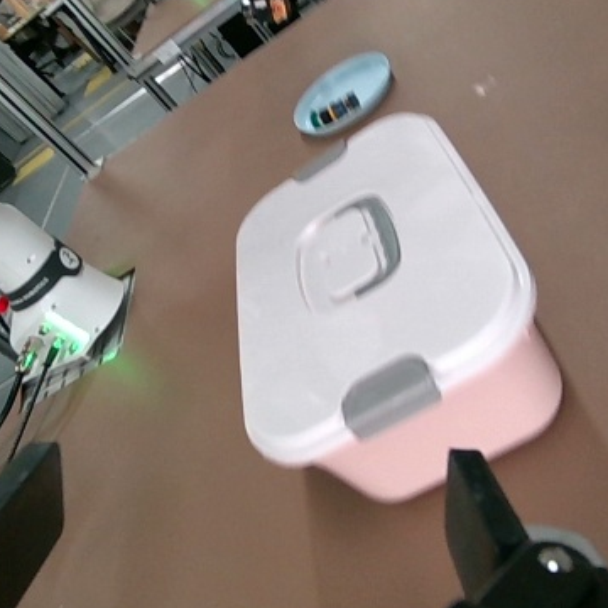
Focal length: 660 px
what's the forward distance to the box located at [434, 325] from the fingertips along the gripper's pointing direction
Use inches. 10.8
